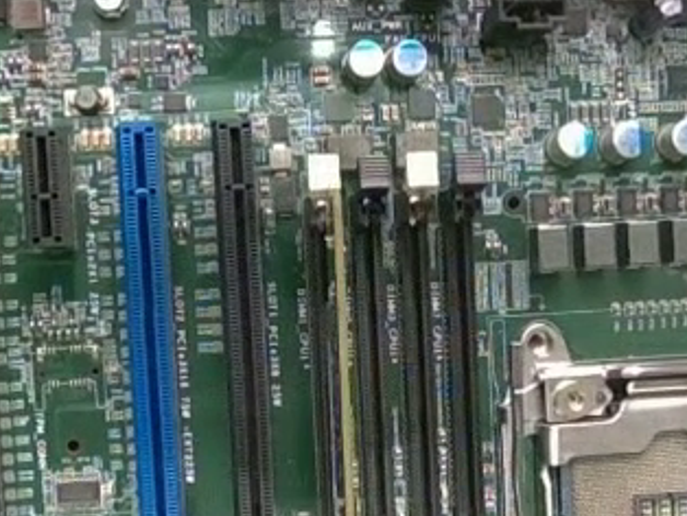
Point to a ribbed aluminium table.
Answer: I don't see the ribbed aluminium table anywhere in the frame.
